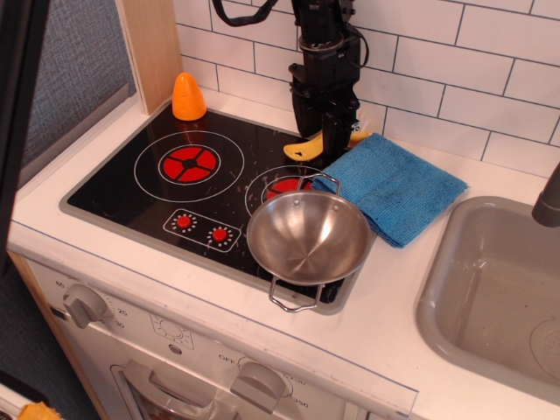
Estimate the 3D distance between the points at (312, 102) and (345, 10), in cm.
9.8
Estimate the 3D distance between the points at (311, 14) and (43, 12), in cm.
30.7
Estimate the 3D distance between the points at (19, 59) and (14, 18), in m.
0.013
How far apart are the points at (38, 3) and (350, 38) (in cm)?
34.0
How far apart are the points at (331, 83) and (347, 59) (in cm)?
2.5
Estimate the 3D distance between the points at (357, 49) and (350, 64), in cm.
1.4
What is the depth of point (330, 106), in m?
0.502
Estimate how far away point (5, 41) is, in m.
0.163
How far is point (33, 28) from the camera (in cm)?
17.2
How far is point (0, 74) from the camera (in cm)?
16.5
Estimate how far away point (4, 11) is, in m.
0.160
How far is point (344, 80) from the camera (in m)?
0.492
